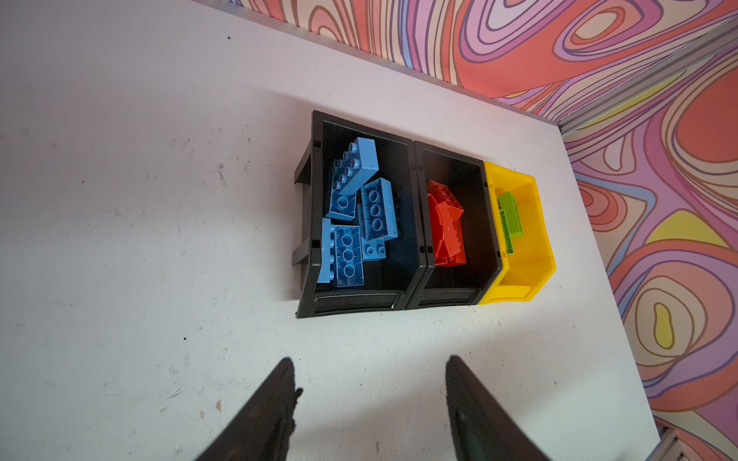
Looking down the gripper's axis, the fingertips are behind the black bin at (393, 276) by 18 centimeters.
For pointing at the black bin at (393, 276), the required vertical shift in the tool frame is down.
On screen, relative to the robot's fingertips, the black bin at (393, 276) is higher.
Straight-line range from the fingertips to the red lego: 25 centimeters.
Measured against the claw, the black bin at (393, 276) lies right.
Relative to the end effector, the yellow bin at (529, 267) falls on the right.
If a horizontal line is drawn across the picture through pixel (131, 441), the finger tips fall above it.
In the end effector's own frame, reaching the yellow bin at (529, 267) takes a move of 25 centimeters right, 15 centimeters down and 28 centimeters forward.
